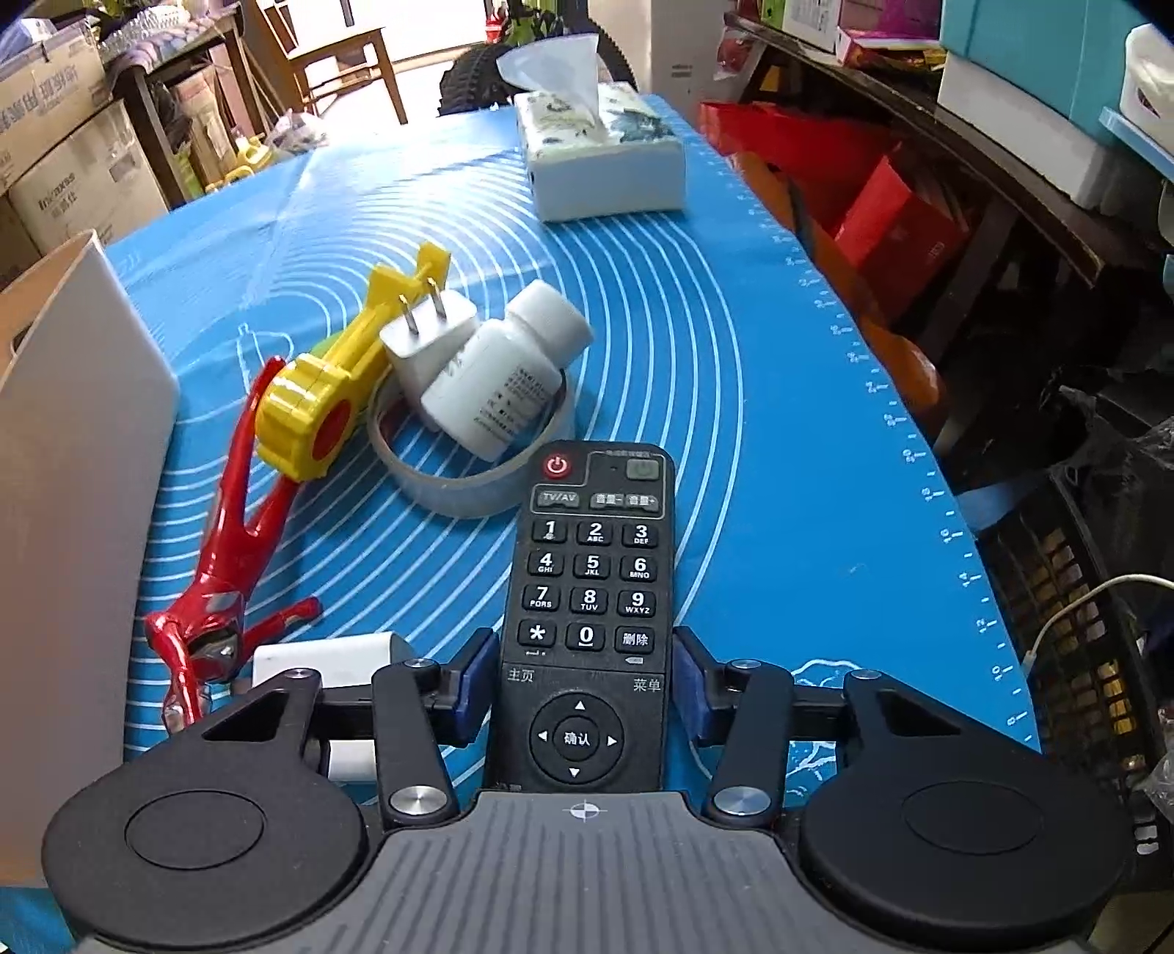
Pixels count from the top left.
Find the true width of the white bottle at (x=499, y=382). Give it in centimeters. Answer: Around 3.6cm
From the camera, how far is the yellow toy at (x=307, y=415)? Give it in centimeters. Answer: Around 16.8cm
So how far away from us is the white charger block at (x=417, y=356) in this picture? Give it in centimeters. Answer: Around 18.6cm
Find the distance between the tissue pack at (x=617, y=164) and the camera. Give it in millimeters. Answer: Around 264mm
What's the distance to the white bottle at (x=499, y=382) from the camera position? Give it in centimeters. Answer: Around 18.1cm
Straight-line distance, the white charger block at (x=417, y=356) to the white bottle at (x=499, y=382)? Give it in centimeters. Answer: Around 3.4cm
